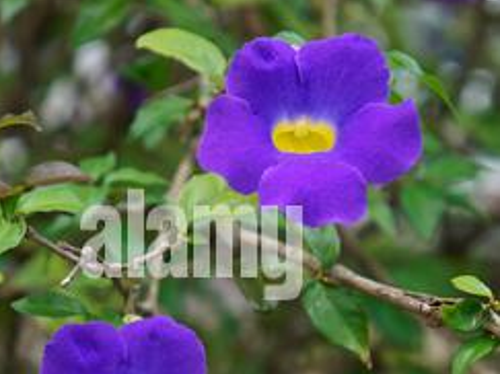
From the lens, the green leaf at [186, 52] is about 427 millimeters away.
